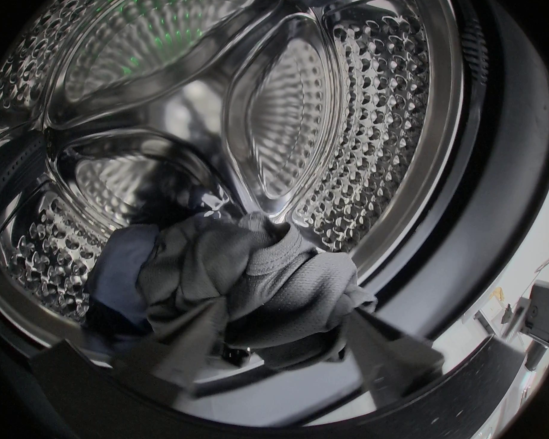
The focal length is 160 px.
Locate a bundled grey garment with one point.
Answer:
(269, 287)

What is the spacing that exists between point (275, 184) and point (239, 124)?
144mm

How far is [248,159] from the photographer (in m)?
0.242

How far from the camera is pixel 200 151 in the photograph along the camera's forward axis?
0.202m

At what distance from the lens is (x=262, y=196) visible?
0.315 m

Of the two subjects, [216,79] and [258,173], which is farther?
[258,173]

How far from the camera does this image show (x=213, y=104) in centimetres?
16.4

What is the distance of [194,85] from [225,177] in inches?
5.68

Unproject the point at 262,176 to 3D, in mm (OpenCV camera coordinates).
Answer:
(-22, -81, 286)

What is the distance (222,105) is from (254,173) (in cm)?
12.5

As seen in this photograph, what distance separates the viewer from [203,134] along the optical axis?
0.186 metres

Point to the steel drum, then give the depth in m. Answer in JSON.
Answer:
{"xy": [347, 108], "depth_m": 0.224}

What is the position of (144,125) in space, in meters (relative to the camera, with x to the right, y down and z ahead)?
(-0.170, -0.122, 0.145)

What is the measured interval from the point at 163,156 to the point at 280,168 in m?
0.210

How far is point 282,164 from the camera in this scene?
0.298 meters

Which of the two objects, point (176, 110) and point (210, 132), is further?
point (210, 132)

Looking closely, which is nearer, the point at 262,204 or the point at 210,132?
the point at 210,132

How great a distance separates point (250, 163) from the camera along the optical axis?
0.250 meters

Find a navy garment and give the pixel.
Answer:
(117, 270)

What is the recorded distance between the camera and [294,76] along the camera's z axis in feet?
0.632
